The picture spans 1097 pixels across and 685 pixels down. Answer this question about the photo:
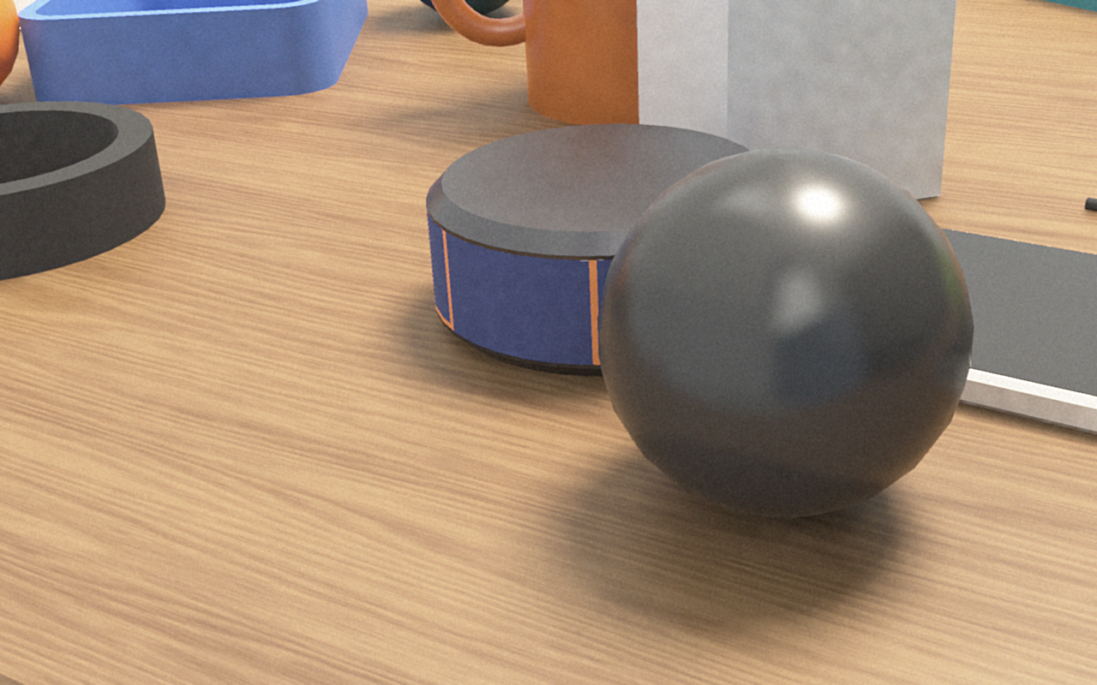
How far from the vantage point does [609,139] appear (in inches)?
13.86

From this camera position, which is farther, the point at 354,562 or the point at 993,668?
the point at 354,562

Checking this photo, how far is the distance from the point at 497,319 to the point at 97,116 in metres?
0.193

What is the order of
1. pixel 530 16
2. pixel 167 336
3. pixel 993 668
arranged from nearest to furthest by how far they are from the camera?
pixel 993 668 < pixel 167 336 < pixel 530 16

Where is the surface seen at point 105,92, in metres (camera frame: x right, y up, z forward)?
(-0.170, 0.096, 0.532)

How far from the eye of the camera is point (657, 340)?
0.748 ft

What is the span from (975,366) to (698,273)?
0.306 ft

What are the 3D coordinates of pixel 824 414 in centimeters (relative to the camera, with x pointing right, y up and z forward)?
(4.4, -1.2, 22.0)

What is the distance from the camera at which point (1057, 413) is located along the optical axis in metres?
0.280

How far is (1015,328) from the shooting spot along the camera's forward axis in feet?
0.999

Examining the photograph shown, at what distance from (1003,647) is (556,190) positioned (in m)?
0.148

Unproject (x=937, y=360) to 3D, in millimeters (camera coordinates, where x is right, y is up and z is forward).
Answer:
(63, -3, 226)

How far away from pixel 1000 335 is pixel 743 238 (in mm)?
105

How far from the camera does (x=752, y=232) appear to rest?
0.732 feet

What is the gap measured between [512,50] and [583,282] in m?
0.306

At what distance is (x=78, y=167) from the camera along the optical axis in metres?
0.388

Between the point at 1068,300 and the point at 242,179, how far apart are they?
258mm

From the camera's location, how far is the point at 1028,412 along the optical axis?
0.283 meters

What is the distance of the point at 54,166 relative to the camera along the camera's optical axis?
0.451 meters

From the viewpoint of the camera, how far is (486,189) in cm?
32.3

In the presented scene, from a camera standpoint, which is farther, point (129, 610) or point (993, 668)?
point (129, 610)

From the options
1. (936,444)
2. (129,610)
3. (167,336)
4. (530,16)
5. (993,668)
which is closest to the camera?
(993,668)
